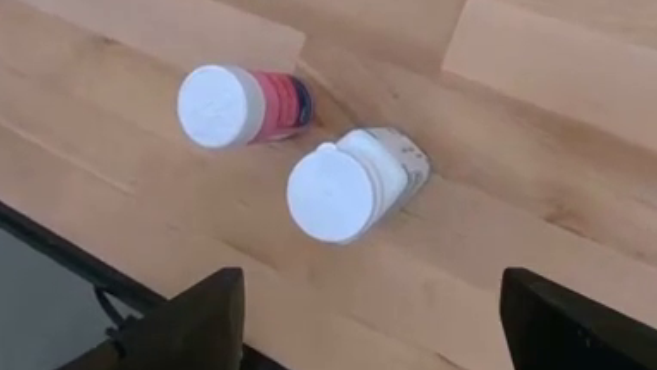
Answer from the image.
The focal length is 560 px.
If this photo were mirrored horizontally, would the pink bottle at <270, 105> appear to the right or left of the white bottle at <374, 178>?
right

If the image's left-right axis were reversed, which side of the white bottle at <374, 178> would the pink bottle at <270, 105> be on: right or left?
right

